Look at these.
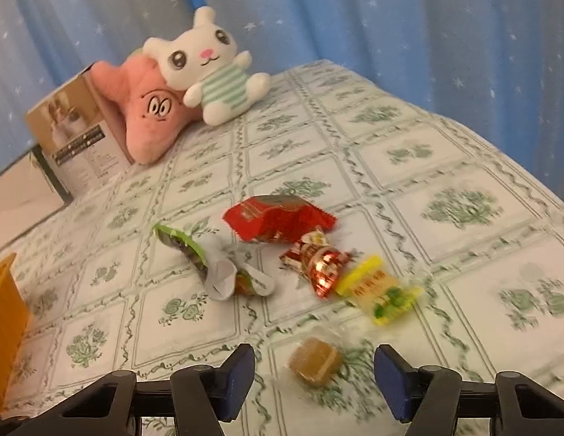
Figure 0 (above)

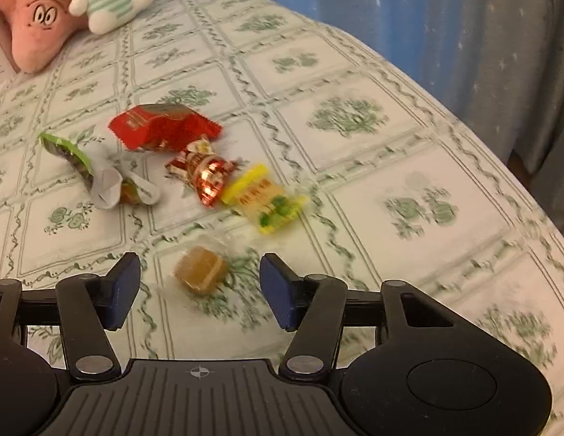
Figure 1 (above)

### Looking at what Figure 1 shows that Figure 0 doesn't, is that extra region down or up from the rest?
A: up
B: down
B

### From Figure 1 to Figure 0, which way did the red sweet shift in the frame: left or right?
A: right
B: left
A

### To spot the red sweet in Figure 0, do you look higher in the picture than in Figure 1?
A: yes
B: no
B

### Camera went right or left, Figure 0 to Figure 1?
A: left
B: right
B

